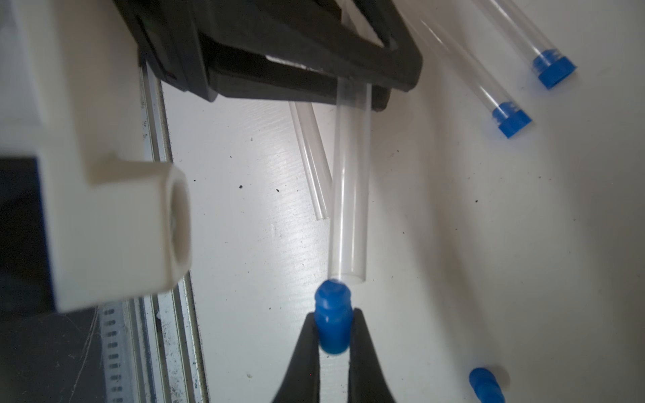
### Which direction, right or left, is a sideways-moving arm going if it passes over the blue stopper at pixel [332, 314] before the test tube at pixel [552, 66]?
Right.

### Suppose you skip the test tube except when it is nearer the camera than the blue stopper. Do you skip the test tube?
Yes.

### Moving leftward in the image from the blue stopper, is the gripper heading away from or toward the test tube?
Away from.

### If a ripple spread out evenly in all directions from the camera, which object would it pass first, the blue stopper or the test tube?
The blue stopper.

